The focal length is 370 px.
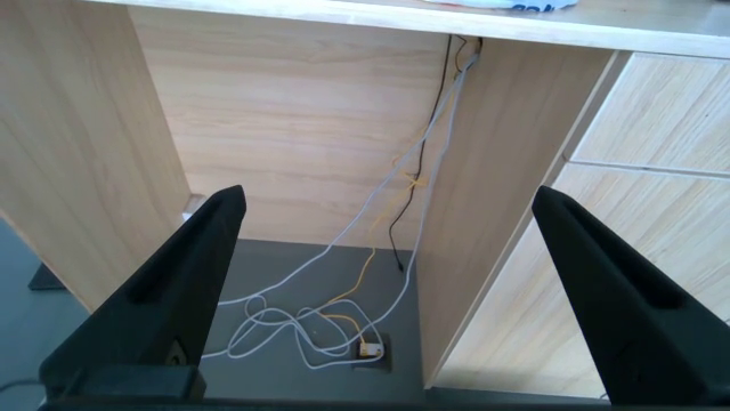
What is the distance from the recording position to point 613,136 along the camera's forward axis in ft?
1.118

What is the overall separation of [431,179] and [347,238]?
0.342m

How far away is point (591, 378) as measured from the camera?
765 millimetres

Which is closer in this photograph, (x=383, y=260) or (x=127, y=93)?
(x=127, y=93)

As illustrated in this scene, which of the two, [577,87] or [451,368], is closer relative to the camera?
[577,87]

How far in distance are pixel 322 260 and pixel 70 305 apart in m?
0.677

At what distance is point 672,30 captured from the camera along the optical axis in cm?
28.1

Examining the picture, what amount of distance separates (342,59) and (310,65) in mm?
66

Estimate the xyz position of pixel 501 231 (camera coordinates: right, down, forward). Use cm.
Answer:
(19.1, 2.2, 52.2)

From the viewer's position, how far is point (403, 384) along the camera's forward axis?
94.5cm

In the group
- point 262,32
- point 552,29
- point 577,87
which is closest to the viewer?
point 552,29

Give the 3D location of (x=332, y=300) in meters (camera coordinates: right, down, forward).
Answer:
(-0.087, 0.241, 1.067)

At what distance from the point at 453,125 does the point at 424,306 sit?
46.6 centimetres

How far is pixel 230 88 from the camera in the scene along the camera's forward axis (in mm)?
806

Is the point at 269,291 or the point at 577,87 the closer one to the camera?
the point at 577,87

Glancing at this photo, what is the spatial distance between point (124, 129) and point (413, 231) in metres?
0.758

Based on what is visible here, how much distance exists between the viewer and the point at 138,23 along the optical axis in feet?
2.340

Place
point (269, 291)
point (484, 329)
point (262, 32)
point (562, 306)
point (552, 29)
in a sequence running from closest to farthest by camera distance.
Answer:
point (552, 29) → point (562, 306) → point (484, 329) → point (262, 32) → point (269, 291)

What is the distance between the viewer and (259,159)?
95.2 centimetres

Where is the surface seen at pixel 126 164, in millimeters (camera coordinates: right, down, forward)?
(-470, -101, 746)

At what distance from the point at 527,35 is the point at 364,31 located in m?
0.471

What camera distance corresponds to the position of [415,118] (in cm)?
84.3

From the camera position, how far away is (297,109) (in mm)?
838
